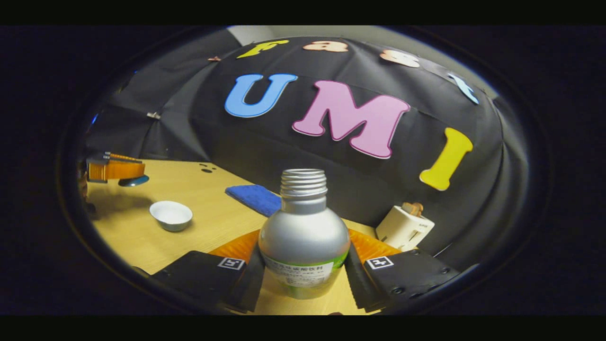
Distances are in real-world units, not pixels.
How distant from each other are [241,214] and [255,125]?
37.6cm

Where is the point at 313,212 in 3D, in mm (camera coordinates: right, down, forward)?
(5, 26, 88)

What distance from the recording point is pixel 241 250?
0.284ft

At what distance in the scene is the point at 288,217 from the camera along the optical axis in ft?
0.288

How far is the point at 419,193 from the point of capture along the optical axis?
0.455 meters

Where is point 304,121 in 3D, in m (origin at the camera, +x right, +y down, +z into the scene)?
(0.000, -0.222, 0.526)

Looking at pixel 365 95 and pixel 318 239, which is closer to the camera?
pixel 318 239

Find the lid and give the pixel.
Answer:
[134, 180]

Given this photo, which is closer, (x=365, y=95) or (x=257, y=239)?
(x=257, y=239)

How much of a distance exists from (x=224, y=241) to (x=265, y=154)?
0.419 meters

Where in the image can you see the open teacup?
[171, 215]

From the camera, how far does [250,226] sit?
32.8cm

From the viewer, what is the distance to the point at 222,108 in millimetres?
544

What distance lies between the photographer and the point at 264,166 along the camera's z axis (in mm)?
597

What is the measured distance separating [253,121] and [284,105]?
139 millimetres

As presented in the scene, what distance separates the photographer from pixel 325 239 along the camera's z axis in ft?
0.260

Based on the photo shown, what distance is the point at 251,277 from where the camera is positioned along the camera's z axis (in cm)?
6.1

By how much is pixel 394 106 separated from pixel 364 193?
399 millimetres

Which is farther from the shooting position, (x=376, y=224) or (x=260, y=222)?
(x=376, y=224)
